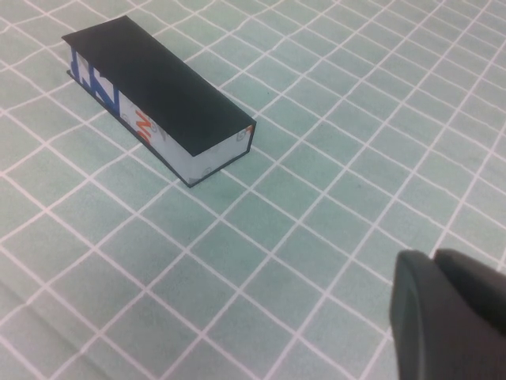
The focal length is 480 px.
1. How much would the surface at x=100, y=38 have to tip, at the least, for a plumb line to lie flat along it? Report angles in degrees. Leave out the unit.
88
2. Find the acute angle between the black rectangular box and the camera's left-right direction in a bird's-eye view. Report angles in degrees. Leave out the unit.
44
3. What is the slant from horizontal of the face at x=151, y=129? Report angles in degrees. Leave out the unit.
89
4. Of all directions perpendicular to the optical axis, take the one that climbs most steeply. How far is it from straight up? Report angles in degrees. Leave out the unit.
50
